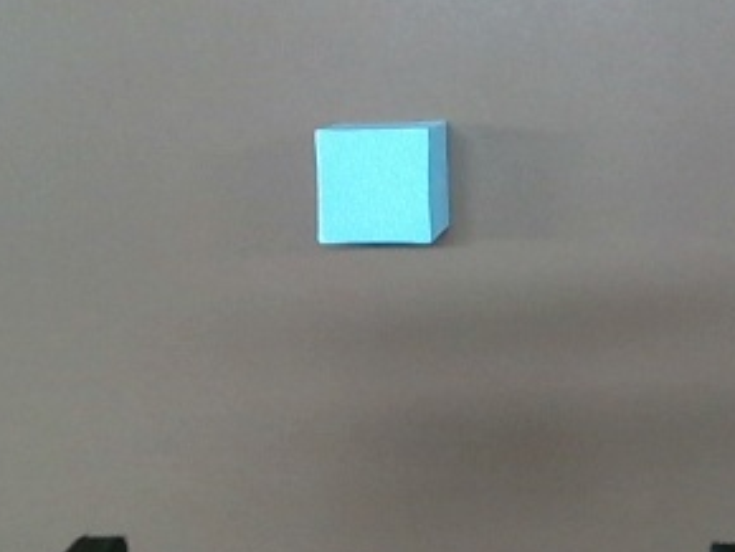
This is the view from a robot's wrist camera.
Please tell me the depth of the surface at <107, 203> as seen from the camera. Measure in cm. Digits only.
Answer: 60.2
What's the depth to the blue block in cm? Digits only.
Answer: 49.6
